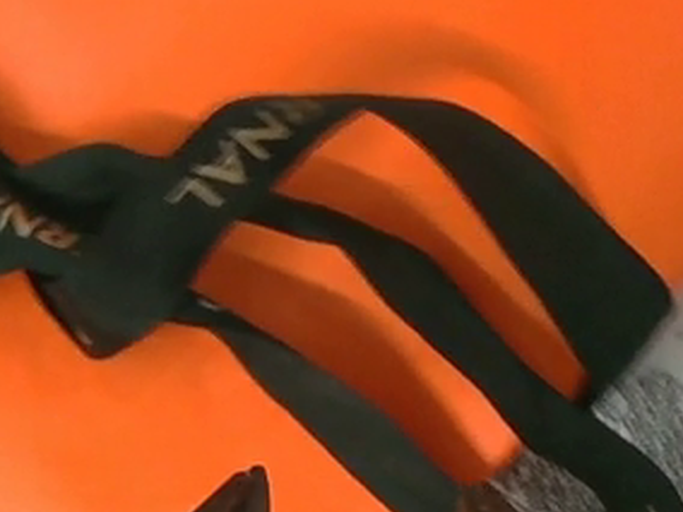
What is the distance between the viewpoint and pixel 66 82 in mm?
245

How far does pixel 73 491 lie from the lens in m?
0.232

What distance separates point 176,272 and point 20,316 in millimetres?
57

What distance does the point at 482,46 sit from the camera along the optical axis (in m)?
0.214

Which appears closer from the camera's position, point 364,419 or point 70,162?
point 364,419

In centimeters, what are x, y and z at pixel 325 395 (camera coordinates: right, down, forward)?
(-0.4, 3.2, 21.5)

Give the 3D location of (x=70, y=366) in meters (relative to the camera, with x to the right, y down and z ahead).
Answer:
(-0.068, 0.028, 0.239)

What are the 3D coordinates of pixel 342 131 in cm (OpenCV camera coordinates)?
(0.0, -2.9, 23.0)

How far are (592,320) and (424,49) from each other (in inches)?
2.81

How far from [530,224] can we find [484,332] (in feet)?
0.085

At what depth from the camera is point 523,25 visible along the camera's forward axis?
211mm

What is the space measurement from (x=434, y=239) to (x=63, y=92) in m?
0.101

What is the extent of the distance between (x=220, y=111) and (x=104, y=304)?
0.053 m

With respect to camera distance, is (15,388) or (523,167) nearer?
(523,167)

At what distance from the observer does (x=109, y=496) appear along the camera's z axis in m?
0.231

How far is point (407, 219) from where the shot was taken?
0.224m

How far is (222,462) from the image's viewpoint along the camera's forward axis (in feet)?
0.752

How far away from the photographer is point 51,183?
0.238 m

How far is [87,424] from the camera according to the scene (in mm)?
235

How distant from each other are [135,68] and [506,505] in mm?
159
